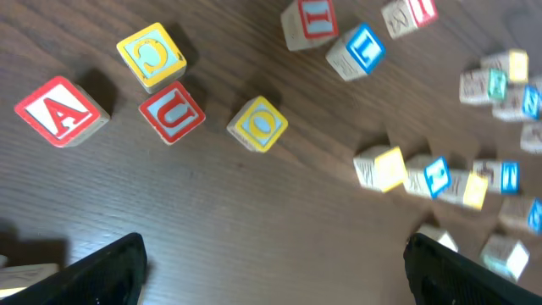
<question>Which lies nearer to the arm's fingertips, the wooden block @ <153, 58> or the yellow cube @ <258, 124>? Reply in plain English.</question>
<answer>The yellow cube is nearer.</answer>
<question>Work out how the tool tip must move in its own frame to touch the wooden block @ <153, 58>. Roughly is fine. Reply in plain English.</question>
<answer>It's 3 in left, 2 in up and 4 in forward.</answer>
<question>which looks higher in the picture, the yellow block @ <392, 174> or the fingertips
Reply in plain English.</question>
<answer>The yellow block @ <392, 174> is higher in the picture.</answer>
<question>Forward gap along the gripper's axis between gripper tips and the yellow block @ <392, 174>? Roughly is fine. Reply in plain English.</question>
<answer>About 5 in.</answer>
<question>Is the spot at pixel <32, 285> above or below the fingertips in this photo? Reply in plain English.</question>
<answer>The spot at pixel <32, 285> appears below the fingertips in the photo.</answer>
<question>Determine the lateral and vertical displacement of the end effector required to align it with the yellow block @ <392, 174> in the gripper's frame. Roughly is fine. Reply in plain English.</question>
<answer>To line the gripper up with the yellow block @ <392, 174> in its own frame, it should move 4 in right and 2 in down.</answer>
